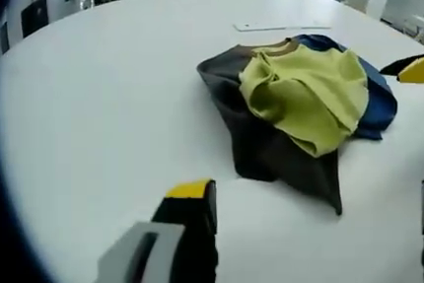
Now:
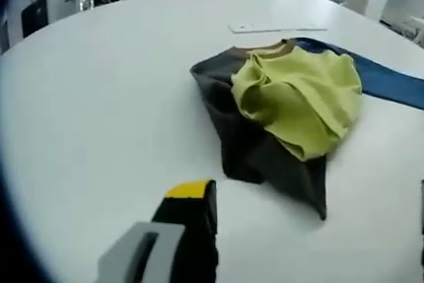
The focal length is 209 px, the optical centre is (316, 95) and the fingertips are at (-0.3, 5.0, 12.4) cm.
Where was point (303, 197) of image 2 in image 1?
[318, 194]
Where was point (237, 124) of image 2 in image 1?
[248, 122]
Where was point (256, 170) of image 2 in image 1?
[269, 167]
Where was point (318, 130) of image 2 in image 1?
[329, 126]
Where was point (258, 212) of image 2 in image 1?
[271, 209]
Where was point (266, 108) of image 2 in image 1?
[276, 106]
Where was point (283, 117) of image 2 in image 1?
[293, 114]
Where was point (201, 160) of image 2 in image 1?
[211, 158]
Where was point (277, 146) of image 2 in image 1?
[289, 143]
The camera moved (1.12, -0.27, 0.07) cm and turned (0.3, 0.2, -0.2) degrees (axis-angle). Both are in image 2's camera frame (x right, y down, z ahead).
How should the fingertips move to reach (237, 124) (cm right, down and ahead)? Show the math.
In image 1: (248, 122)
Lens distortion: too large to triangulate
Depth by eye ≈ 20.0 cm
Right of the camera ≈ -8.1 cm
Down from the camera ≈ 3.0 cm
Offset = (right, down, depth) − fingertips = (-8.1, 3.0, 20.0) − (-0.3, 5.0, 12.4) = (-7.8, -2.0, 7.6) cm
If I closed now, would that point be between the fingertips? no
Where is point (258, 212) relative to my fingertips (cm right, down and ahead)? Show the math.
In image 1: (271, 209)
Lens distortion: too large to triangulate
Depth by eye ≈ 15.7 cm
Right of the camera ≈ -5.0 cm
Down from the camera ≈ 10.3 cm
Offset = (right, down, depth) − fingertips = (-5.0, 10.3, 15.7) − (-0.3, 5.0, 12.4) = (-4.7, 5.3, 3.3) cm
If I closed now, would that point be between the fingertips? no
